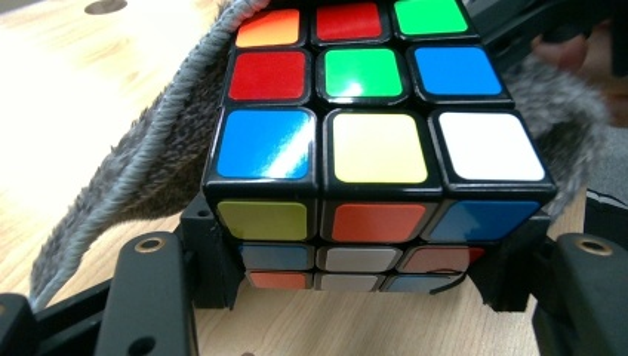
Input: Estimate depth: the point at [488, 330]. Reply in plain English.
Output: It's about 144 mm away.
Input: I'd like to know the distance between the point at [3, 218] and the cube near [378, 140]. Reply in plain English.
Output: Roughly 235 mm in a straight line.
Input: Tell which is farther away: the cube near [378, 140] or the point at [345, 285]. Reply in plain English.
Output: The point at [345, 285], it's more distant.
Input: Let me know the depth of the point at [2, 248]. Reply in plain English.
Output: Somewhere near 174 mm.
Input: 130 mm — is the point at [3, 218] closer than that to the camera? (Y/N)
Output: N
Input: How far is the point at [252, 152] from me, looking through this camera? Reply in plain English.
Output: 52 mm from the camera.
Input: what is distance between the point at [2, 248] and the point at [345, 285]
Reply in plain English.
Output: Estimated: 198 mm.
